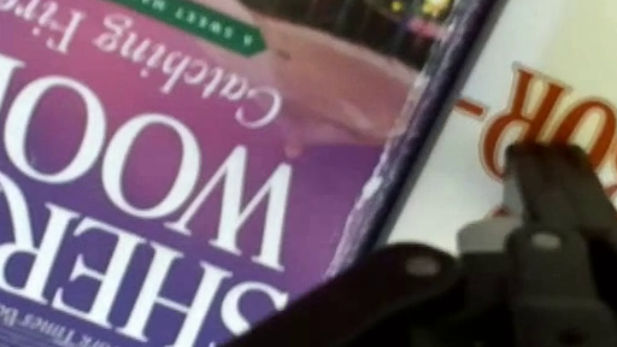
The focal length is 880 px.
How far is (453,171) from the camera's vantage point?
0.183 m

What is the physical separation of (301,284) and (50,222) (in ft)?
0.186

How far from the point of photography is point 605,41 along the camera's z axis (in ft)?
0.553

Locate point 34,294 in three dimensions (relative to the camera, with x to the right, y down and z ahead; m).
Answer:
(-0.061, 0.027, 0.209)

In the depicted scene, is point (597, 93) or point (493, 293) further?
point (597, 93)

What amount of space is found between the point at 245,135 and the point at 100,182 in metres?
0.034

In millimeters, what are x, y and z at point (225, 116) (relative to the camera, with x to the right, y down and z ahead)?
(-17, -12, 186)

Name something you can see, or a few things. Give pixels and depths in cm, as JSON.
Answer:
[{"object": "purple novel", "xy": [157, 18], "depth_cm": 18.1}]

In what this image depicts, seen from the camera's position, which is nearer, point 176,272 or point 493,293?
point 493,293

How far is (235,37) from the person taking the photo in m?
0.180

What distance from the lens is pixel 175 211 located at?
196 millimetres

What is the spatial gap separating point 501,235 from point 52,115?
0.101m

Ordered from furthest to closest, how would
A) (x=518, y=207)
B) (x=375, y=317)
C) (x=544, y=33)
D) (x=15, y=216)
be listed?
(x=15, y=216)
(x=544, y=33)
(x=518, y=207)
(x=375, y=317)

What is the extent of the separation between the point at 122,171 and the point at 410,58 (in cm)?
6.7

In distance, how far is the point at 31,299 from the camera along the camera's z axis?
0.209 m

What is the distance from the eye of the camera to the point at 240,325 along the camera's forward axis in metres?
0.204

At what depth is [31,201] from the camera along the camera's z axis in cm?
20.0

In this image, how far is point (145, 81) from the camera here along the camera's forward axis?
0.611 feet
